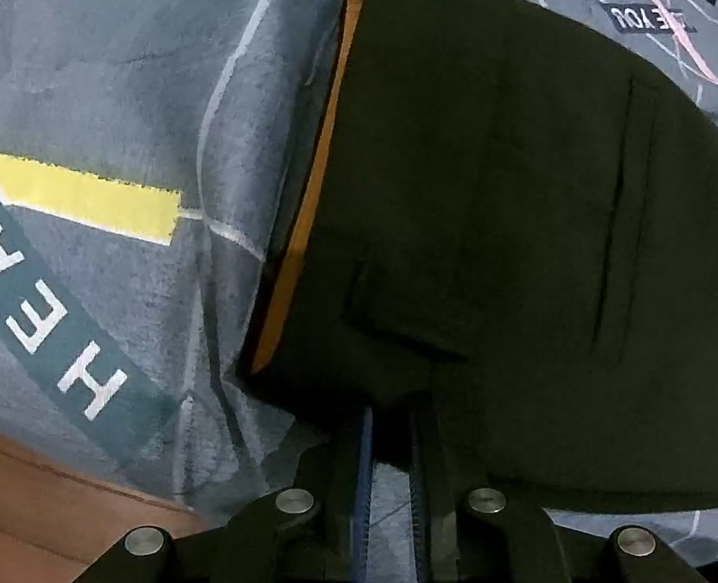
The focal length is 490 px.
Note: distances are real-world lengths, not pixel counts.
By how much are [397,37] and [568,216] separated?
7.8 cm

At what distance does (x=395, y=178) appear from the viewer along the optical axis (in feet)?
0.392

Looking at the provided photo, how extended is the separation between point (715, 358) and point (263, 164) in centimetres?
19.4

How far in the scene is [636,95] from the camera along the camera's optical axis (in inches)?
6.24

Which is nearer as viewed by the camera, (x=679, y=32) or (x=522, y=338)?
(x=522, y=338)

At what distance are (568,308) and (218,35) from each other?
14.3 cm

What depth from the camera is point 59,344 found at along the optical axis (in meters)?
0.118

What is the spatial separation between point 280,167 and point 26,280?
0.084 metres

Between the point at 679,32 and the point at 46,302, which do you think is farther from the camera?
the point at 679,32

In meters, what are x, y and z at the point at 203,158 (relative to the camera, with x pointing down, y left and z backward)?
(-0.037, 0.044, -0.129)

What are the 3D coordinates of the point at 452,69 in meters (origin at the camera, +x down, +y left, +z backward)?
(-0.063, -0.026, -0.126)

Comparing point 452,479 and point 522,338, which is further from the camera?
point 522,338

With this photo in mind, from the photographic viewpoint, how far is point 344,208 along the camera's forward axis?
4.49 inches

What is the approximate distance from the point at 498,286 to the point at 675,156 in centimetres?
11.2

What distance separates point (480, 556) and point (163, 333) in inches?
4.02

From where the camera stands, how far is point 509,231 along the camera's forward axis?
0.137 meters

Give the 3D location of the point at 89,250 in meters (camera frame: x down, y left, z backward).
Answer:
(-0.011, 0.080, -0.128)

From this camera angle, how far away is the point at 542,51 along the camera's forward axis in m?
0.142

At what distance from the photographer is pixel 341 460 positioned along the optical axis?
0.301ft

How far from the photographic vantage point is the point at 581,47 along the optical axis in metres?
0.149

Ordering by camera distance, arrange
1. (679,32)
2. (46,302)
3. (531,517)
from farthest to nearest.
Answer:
1. (679,32)
2. (46,302)
3. (531,517)

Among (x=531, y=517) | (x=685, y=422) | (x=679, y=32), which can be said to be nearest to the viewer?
(x=531, y=517)

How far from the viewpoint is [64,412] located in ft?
0.381
